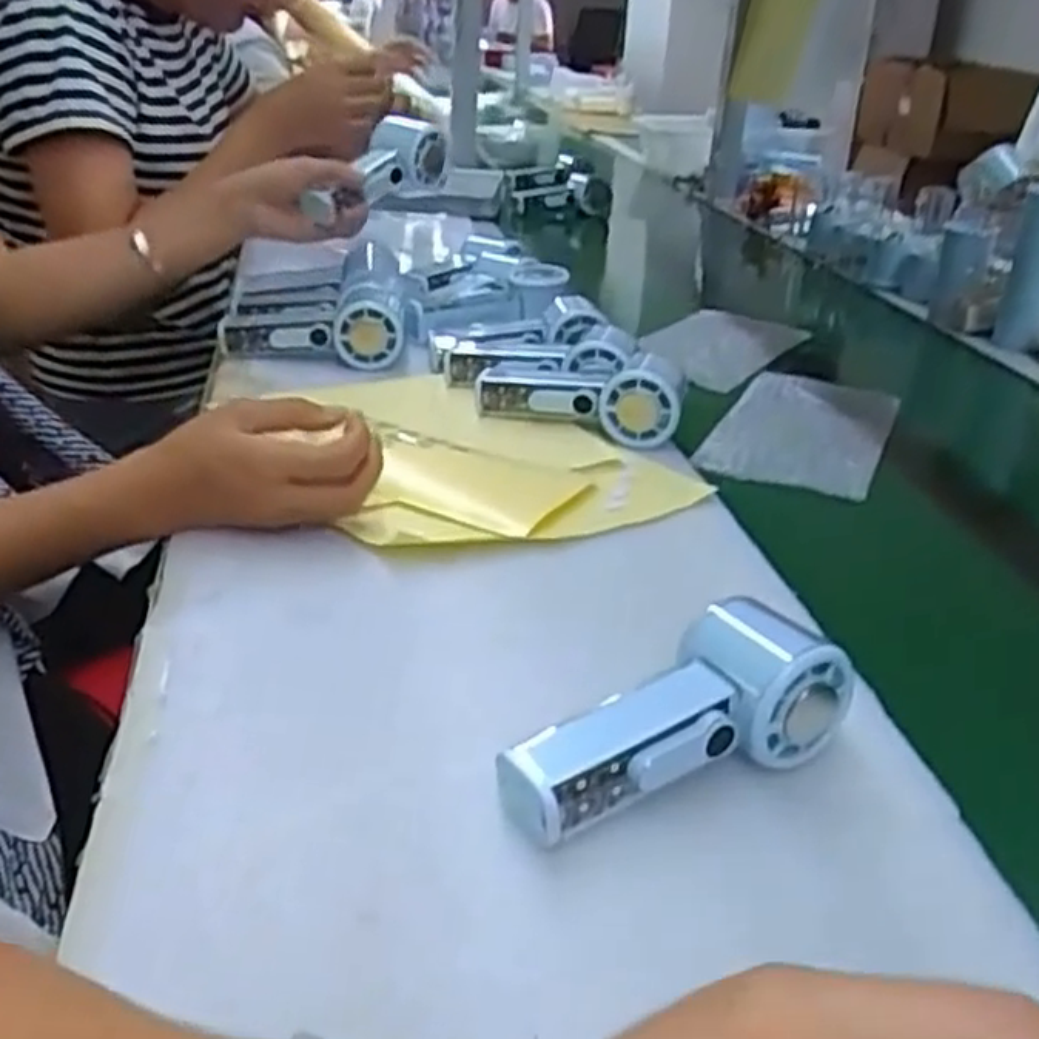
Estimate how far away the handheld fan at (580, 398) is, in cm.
79.5
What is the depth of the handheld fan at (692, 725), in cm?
43.3
